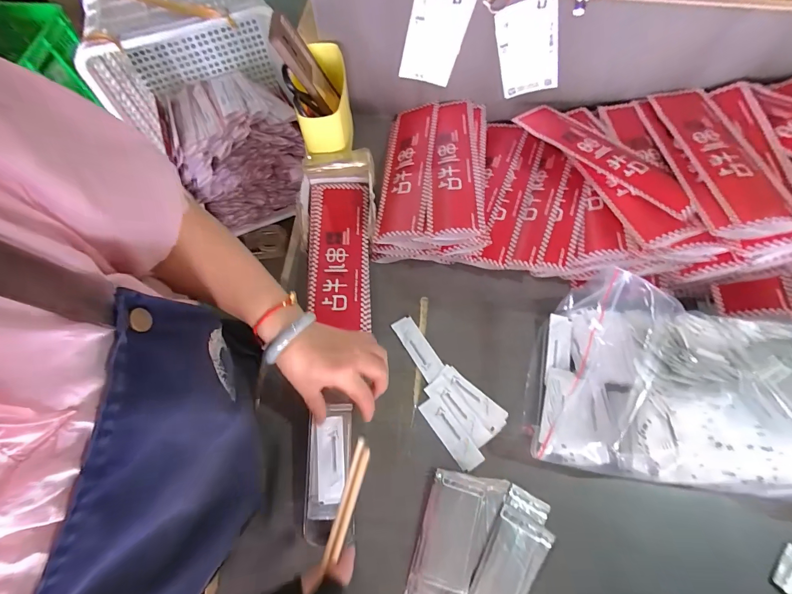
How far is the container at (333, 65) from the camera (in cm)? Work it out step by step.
Edge pixels: (314, 42), (330, 153)
True size ≈ 16.4 cm
Apparent size = √((330 − 314)² + (153 − 42)²) = 112 px
Focal length ≈ 360 px
Distance from the camera = focal length × true size / apparent size = 360 × 16.4 / 112 = 52.7 cm
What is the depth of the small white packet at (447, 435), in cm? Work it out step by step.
Edge pixels: (425, 401), (476, 467)
True size ≈ 10.2 cm
Apparent size = √((476 − 425)² + (467 − 401)²) = 83 px
Distance from the camera = focal length × true size / apparent size = 360 × 10.2 / 83 = 44.2 cm
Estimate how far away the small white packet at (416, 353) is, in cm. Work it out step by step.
Edge pixels: (399, 319), (437, 377)
True size ≈ 9.1 cm
Apparent size = √((437 − 399)² + (377 − 319)²) = 69 px
Distance from the camera = focal length × true size / apparent size = 360 × 9.1 / 69 = 47.5 cm
